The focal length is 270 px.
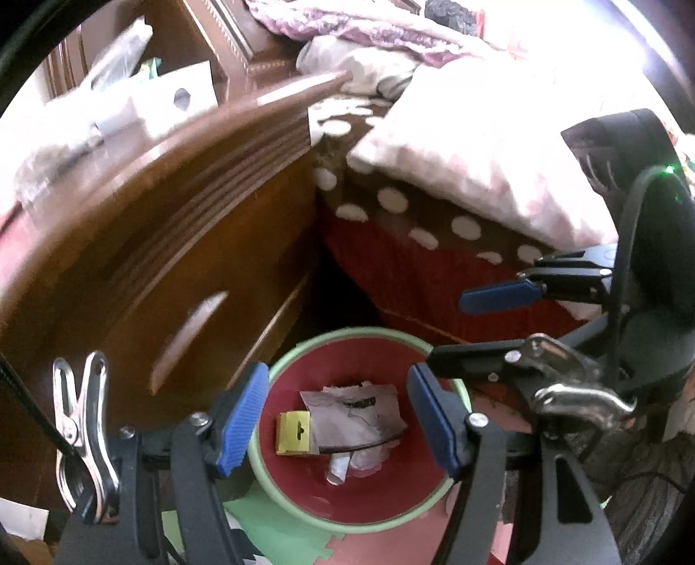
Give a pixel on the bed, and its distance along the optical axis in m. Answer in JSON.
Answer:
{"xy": [439, 279], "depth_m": 0.298}

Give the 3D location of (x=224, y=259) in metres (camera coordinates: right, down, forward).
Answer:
(-0.082, -0.027, 0.181)

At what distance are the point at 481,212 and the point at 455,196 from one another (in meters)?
0.025

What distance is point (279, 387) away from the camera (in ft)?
1.009

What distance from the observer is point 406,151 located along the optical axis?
167 mm

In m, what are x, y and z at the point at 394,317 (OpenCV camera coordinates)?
(0.087, 0.032, 0.396)

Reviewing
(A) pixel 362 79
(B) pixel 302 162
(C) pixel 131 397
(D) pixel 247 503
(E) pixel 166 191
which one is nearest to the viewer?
(E) pixel 166 191

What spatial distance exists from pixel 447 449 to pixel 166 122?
285mm

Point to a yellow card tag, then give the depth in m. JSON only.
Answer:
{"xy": [294, 433], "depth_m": 0.287}

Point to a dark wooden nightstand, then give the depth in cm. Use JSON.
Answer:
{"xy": [181, 270], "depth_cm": 14.6}

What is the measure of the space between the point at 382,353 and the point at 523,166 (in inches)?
10.96

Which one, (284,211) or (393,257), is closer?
(284,211)

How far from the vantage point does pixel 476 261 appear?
255mm

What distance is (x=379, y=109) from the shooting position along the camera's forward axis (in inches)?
10.99

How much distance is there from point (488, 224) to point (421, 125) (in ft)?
0.365

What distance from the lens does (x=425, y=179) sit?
0.176 meters

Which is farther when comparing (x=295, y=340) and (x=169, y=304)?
(x=295, y=340)

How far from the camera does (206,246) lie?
159 millimetres

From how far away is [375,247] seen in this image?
305 millimetres

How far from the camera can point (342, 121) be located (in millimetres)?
247

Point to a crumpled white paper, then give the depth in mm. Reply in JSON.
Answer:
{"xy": [352, 418], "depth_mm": 382}
